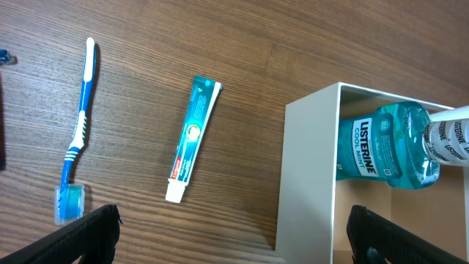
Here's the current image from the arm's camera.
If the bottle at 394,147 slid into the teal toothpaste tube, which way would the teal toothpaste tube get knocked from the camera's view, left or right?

left

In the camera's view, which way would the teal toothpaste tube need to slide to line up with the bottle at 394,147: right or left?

right

